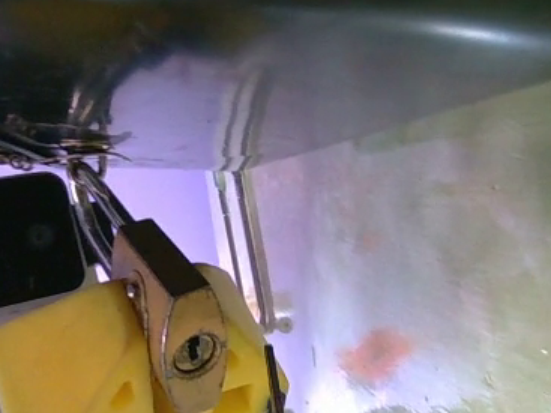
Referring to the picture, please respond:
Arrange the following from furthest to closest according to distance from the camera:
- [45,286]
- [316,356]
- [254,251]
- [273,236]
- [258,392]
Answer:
[254,251], [273,236], [316,356], [45,286], [258,392]

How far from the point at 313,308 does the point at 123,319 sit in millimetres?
194

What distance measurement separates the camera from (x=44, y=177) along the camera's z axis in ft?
0.646

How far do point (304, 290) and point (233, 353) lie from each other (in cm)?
18.9

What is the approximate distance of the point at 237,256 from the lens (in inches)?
20.69

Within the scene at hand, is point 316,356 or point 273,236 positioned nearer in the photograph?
point 316,356

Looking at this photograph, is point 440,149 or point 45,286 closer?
point 440,149

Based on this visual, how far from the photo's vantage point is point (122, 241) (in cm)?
11.0

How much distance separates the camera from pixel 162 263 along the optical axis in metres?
0.103

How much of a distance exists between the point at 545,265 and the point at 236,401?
7.1cm

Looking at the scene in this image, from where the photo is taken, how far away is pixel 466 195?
5.28 inches

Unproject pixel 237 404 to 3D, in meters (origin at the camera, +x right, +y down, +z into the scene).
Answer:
(-0.008, 0.044, 0.129)

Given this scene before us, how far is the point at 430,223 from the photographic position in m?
0.154

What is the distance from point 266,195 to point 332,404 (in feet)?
0.450

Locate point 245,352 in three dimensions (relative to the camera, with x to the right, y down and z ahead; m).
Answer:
(-0.006, 0.030, 0.121)

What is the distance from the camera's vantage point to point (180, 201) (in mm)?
783

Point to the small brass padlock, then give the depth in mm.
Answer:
(182, 329), 100 mm

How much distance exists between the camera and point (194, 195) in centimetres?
78.6

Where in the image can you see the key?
(272, 379)
